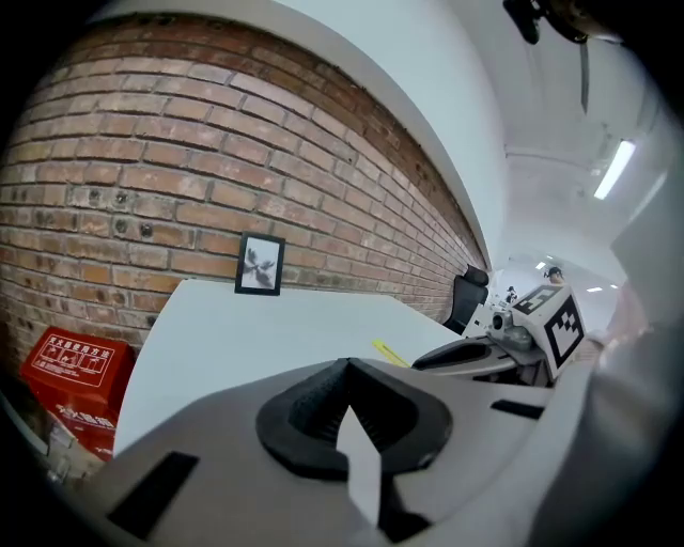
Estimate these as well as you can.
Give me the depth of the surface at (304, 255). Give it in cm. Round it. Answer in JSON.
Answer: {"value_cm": 47}
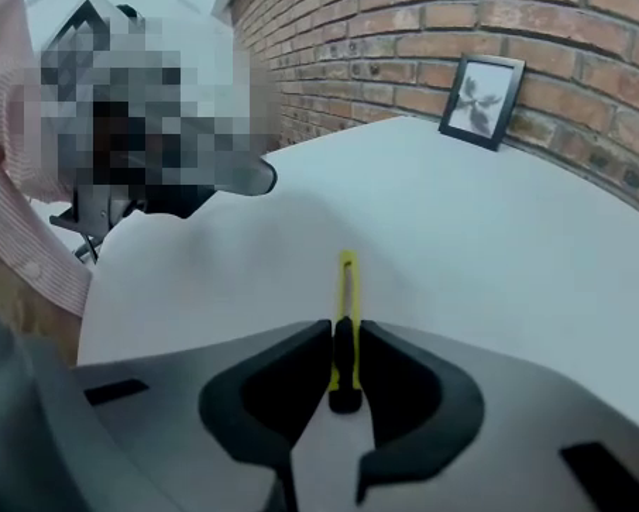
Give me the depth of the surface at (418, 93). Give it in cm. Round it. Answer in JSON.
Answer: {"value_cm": 33}
